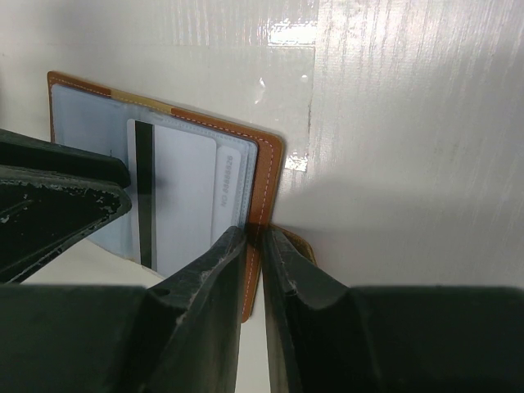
- the card holder @ [95, 118] left-right relation to gripper: Left.
- viewer distance to the card holder @ [95, 118]: 16.6 cm.
